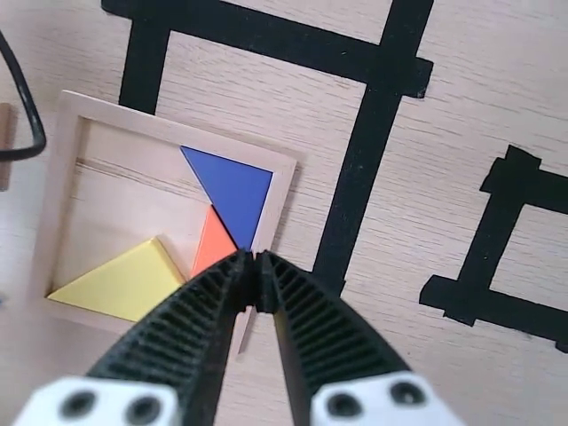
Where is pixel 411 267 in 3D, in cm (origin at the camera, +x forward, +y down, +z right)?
(22.2, 3.3, 7.3)

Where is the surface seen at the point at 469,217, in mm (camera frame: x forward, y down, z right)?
(215, 6, 102)

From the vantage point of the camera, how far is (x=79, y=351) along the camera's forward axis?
23.7 cm

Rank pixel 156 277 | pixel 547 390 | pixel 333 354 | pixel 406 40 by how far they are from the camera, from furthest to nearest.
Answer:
pixel 547 390 > pixel 156 277 > pixel 406 40 > pixel 333 354

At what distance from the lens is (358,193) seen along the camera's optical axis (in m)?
0.213

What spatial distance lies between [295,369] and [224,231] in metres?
0.130

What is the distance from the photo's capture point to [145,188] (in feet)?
0.701

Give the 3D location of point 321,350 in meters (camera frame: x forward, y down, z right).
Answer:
(0.090, 0.032, 0.010)

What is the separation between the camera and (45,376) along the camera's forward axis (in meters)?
0.241

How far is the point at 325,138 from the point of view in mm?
207

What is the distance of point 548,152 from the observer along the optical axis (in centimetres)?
20.6

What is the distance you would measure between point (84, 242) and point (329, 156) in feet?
0.461

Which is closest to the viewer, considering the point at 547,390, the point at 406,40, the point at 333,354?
the point at 333,354

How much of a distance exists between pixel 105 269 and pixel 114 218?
0.027 meters

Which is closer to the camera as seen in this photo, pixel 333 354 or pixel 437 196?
pixel 333 354

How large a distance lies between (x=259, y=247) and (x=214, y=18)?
11.6 cm

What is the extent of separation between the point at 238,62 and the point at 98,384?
16.2 cm

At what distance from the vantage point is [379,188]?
0.696ft

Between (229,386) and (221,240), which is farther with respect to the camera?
(229,386)

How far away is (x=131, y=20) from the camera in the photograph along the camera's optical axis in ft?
0.646

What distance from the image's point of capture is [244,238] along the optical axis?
21.2cm

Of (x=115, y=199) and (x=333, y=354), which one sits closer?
(x=333, y=354)

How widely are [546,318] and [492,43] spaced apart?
0.502 feet
